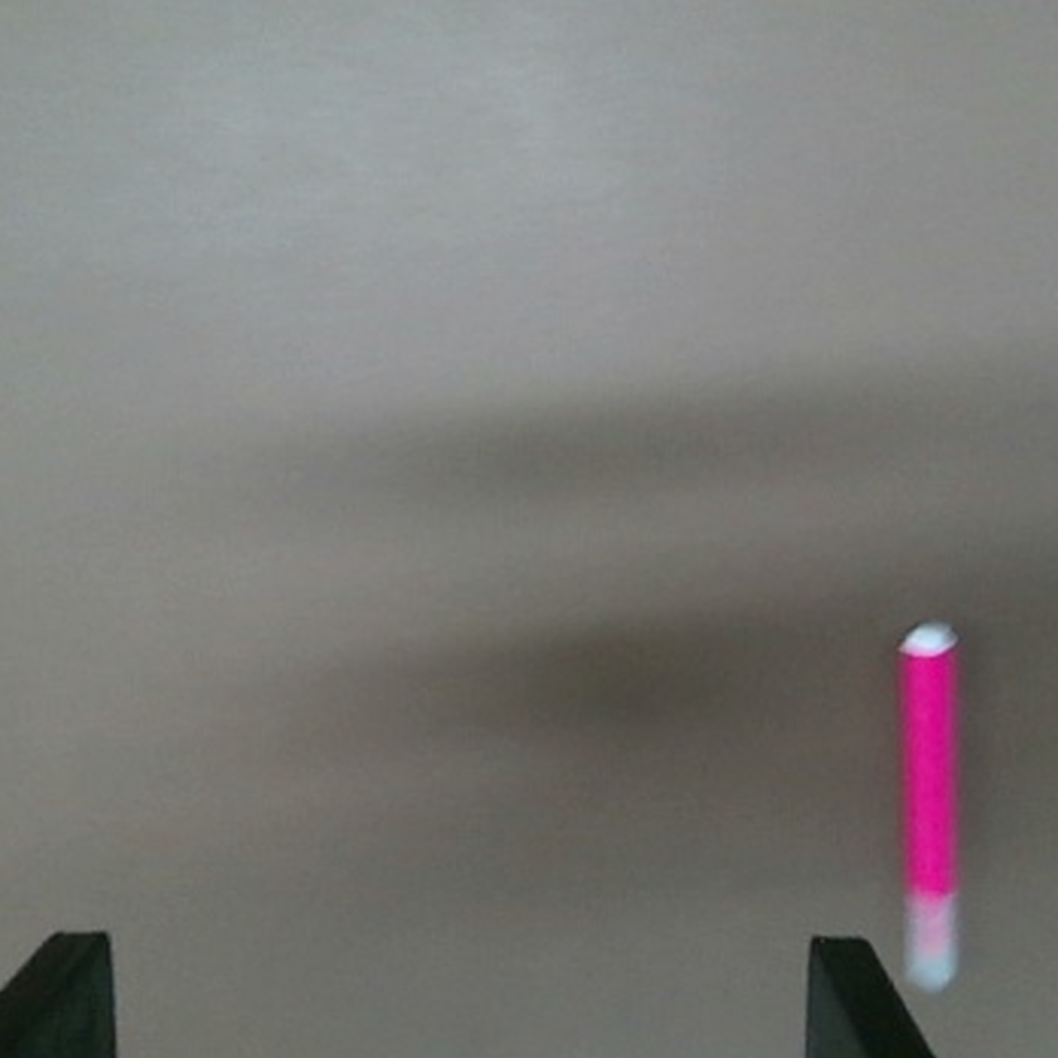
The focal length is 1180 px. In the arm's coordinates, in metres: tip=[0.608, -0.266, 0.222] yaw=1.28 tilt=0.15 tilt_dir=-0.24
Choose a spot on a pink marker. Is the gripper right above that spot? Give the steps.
Pink marker: pixel (928, 779)
Where the gripper would land: (501, 538)
Error right in the picture ≈ 0.145 m
Error up in the picture ≈ -0.086 m
Picture right, in the arm's axes = (cos(yaw), sin(yaw)) = (cos(1.28), sin(1.28)) = (0.287, 0.958)
Picture up, in the arm's axes = (-sin(yaw), cos(yaw)) = (-0.958, 0.287)
Move = error right * picture right + error up * picture up = 0.145 * (0.287, 0.958) + (-0.086) * (-0.958, 0.287) = (0.124, 0.114) m
Target = tip + move = (0.608, -0.266) + (0.124, 0.114) = (0.732, -0.152) m
Distance to move = sqrt(0.124^2 + 0.114^2) = 0.168 m
Lined up (within 0.02 m)? 0.168 >= 0.02, so no
